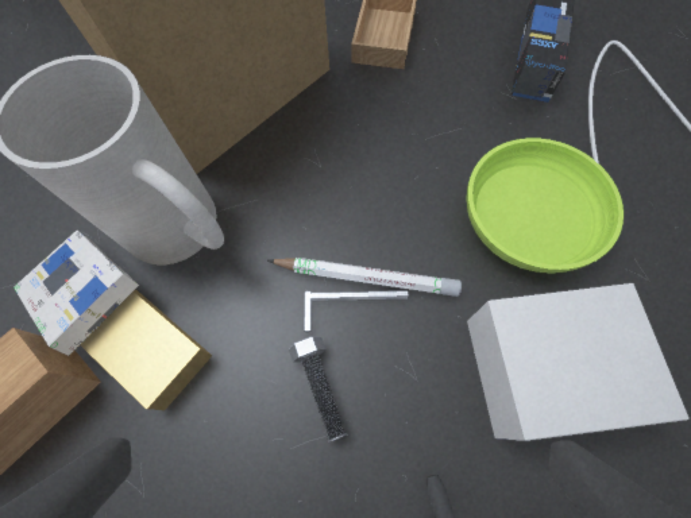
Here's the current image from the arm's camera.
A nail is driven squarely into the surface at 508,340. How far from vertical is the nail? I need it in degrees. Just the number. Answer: 0
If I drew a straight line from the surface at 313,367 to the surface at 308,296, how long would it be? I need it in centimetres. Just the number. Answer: 4.8
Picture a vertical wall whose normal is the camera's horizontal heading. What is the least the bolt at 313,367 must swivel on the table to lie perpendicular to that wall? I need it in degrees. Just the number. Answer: 17
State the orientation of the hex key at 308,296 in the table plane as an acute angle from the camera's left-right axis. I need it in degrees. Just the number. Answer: 1
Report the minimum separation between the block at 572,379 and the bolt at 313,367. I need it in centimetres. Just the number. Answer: 8.4
